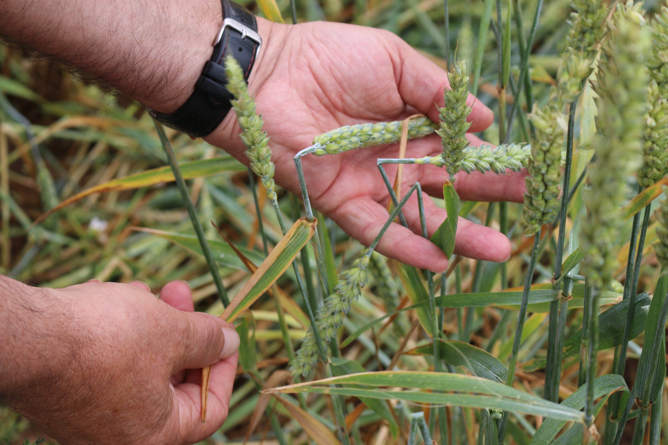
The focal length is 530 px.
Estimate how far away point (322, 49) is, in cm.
36.2
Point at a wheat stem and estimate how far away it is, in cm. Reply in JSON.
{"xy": [192, 214], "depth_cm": 30.1}
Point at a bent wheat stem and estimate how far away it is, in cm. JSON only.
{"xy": [340, 299], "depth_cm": 26.4}
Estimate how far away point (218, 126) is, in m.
0.351
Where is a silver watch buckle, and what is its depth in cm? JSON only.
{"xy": [240, 29], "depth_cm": 34.3}
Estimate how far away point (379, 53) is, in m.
0.356
